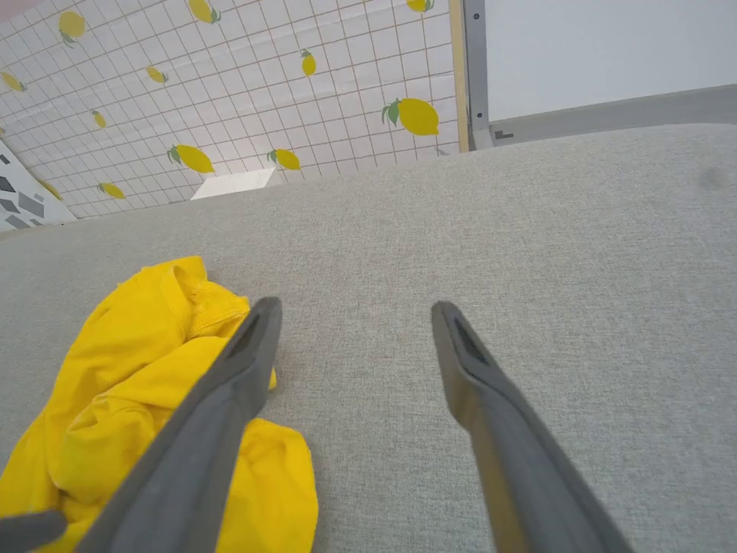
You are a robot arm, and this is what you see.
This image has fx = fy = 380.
In camera coordinates, the garment located at (156, 369) has a depth of 20.3 cm.
Comparing the surface at (509, 243) and the wood-framed tiled wall panel located at (281, 91), the smaller distance from the camera belongs to the surface at (509, 243).
Relative to the camera, the surface at (107, 33) sits at a depth of 76.4 cm.
The range from the camera to the surface at (552, 490) is 6.4 cm.
In this image, the depth of the surface at (226, 251) is roughly 34.9 cm.
